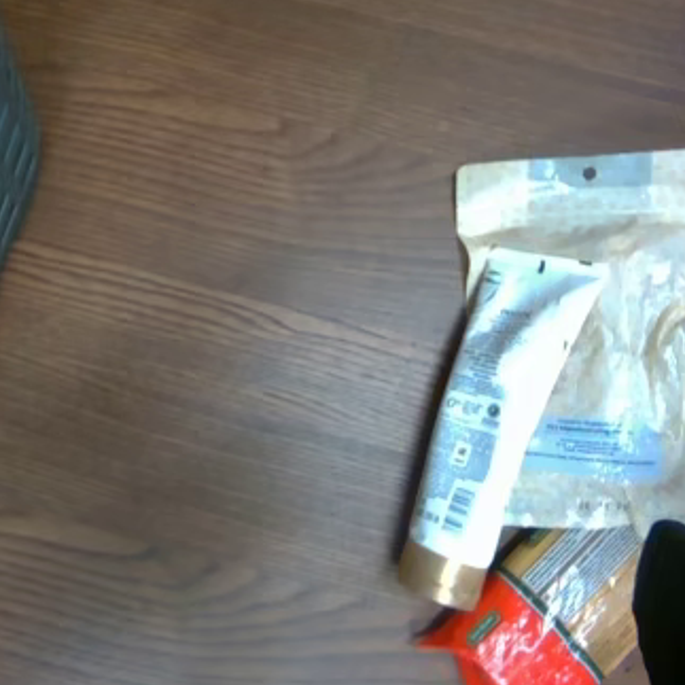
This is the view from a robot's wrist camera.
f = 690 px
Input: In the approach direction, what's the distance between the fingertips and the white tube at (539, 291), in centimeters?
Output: 30.2 cm from the fingertips.
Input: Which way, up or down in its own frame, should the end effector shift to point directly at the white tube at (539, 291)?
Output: To aim directly at the white tube at (539, 291), the end effector must shift, in its own frame, down.
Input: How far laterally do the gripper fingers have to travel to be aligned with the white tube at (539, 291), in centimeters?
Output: 16.1 cm right to line up with the white tube at (539, 291).
